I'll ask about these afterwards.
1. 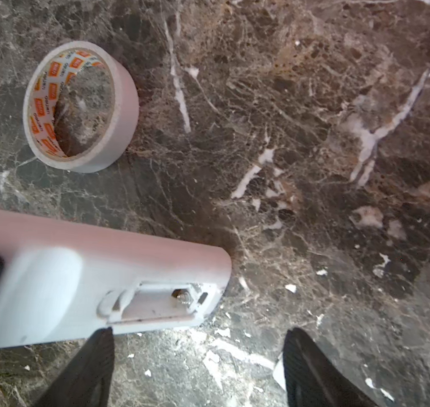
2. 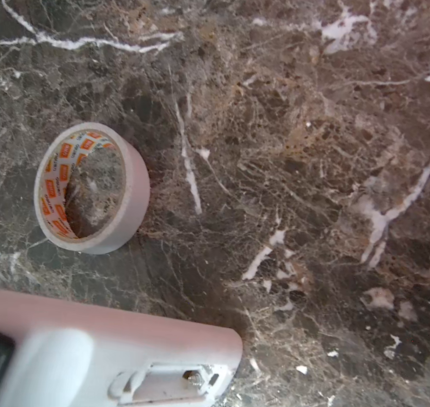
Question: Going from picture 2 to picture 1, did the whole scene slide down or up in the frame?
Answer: up

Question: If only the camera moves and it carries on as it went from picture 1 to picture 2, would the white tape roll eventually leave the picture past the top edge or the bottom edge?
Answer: the bottom edge

